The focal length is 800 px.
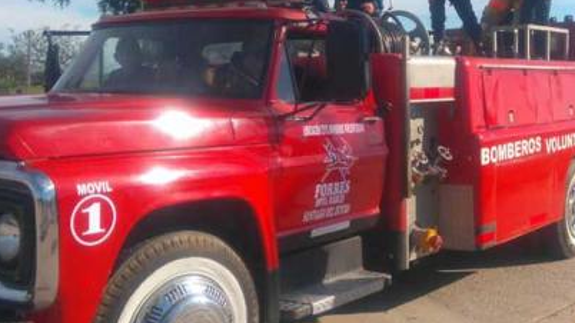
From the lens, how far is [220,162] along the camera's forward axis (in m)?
4.04

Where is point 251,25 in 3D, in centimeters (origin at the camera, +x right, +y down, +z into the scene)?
(-22, -82, 485)

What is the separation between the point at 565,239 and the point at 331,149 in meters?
3.74

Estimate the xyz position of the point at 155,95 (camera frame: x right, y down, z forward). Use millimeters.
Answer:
(-770, -392, 4789)

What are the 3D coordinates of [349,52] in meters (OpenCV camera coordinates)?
(0.35, -0.61, 4.45)

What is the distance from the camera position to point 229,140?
163 inches

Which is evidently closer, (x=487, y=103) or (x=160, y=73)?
(x=160, y=73)

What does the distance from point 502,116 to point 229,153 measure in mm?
2955

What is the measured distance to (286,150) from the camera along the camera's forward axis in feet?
14.7

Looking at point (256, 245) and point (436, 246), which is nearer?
point (256, 245)

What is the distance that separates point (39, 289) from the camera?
335cm

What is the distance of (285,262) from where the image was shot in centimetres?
470

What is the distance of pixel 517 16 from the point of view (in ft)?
27.5

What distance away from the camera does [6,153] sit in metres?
3.35

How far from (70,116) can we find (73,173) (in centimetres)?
33

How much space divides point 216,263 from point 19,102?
130cm

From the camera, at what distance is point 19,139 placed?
335cm

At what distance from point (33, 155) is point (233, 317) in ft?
4.54

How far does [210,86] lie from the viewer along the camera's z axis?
473 centimetres

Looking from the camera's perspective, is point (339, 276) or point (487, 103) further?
point (487, 103)

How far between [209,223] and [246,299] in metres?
0.44
